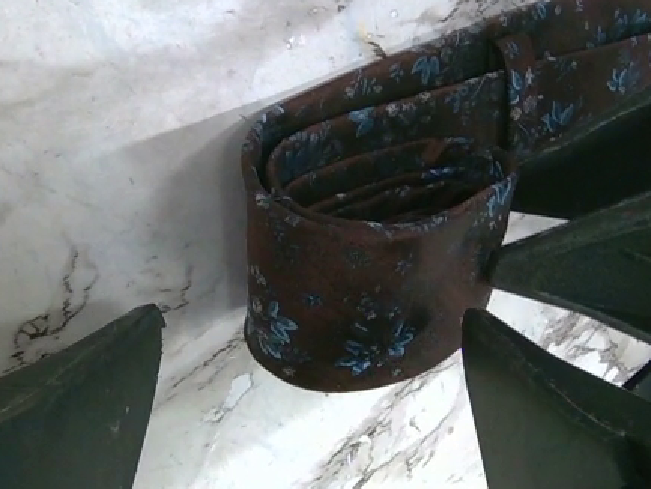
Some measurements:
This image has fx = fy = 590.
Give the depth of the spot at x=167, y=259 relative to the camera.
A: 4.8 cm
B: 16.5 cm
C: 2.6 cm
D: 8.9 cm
B
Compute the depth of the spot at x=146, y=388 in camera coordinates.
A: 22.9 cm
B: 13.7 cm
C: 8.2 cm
B
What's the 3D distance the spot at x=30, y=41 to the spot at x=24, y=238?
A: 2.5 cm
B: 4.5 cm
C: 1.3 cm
B
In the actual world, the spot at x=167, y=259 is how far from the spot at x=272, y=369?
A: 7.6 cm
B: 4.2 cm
B
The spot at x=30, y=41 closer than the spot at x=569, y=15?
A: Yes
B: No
A
